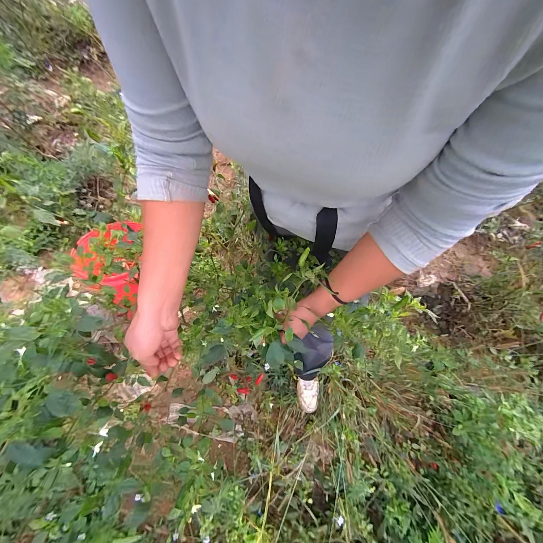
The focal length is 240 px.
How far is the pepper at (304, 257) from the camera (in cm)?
31.7
